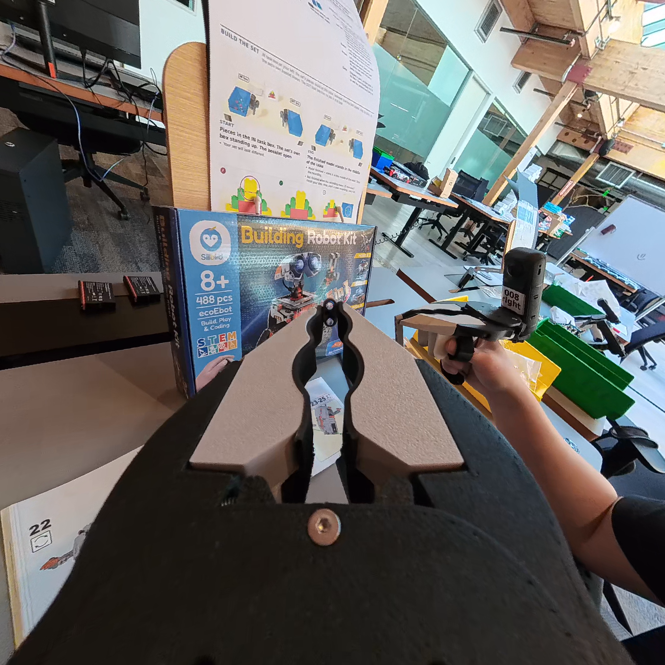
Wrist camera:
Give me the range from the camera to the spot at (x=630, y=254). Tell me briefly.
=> 285.5cm from the camera.
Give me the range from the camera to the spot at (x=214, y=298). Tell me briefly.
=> 30.8cm from the camera.
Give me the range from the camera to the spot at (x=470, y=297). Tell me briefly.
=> 113.4cm from the camera.
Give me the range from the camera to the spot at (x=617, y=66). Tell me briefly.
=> 436.4cm from the camera.
